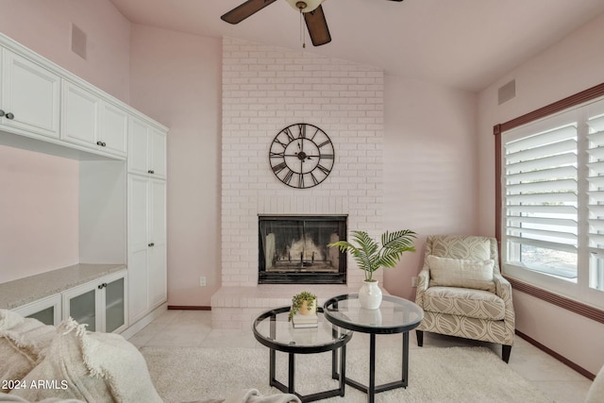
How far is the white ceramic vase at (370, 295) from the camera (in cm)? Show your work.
Edge pixels: (371, 280), (371, 310)
Real span: about 20.7 cm
Span in the image = 310 - 280 = 30 px
Focal length: about 320 px
Depth = focal length * real span / span in the image = 320 * 20.7 / 30 = 220.8 cm
